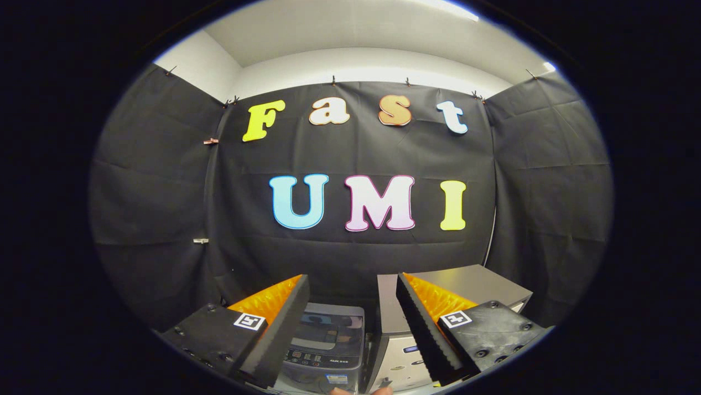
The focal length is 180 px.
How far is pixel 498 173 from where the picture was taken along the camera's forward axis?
833 millimetres

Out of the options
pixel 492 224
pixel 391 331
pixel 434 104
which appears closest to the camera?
pixel 391 331

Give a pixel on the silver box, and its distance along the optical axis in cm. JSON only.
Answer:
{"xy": [471, 283], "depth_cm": 36.9}

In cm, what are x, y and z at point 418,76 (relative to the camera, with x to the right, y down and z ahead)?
(50.5, -106.6, 100.3)

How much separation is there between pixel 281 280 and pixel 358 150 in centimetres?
92.2

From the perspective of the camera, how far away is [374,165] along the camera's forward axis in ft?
3.022

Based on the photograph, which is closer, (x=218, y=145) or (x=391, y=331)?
(x=391, y=331)

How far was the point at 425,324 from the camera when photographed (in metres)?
0.066

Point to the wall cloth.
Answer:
(161,191)

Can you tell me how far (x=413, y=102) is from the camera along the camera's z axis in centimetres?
95.8

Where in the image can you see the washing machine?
(327, 347)

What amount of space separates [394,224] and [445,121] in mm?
797

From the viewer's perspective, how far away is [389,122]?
94.9cm

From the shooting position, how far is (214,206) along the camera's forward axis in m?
0.928

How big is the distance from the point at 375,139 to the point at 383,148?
0.239 feet

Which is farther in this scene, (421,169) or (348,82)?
(348,82)

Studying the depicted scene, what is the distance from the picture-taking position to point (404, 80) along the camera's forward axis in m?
1.005

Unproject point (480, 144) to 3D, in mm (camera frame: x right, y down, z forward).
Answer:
(817, -398, 886)

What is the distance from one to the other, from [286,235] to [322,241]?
7.69 inches

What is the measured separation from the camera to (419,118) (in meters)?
0.940
